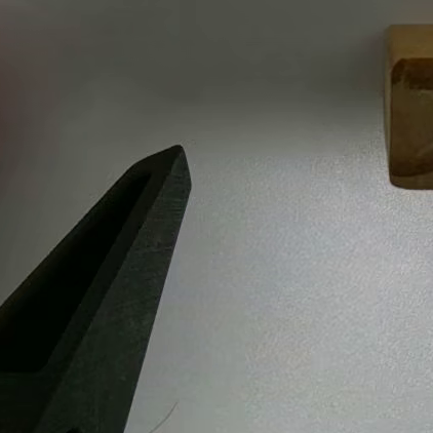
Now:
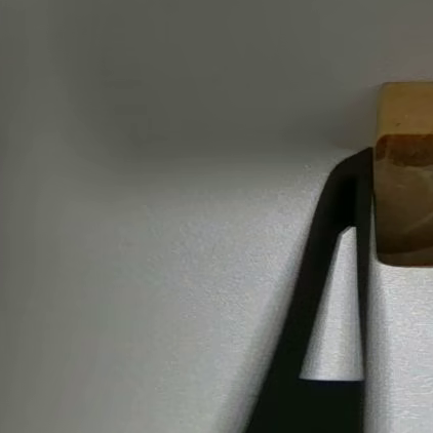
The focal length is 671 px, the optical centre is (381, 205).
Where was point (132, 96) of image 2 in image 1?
[209, 38]
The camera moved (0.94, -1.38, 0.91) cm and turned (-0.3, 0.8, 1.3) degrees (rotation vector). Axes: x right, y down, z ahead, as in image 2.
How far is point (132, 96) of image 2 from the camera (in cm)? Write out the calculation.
Same point in image 1: (209, 38)
Lens distortion: small
With the camera's turn undone = (209, 38) rotated by (0.3, -0.8, -1.3) degrees = (195, 38)
Disparity in x = 195 - 132 = 63 px
Pixels from centre = 195 - 381 = -186 px
Depth = (focal length * move right - pixels from centre * move ahead) / disparity = (671 * 0.94 - (-186) * 0.91) / 63 = (630.74 - (-169.26)) / 63 = 800 / 63 = 12.7 cm
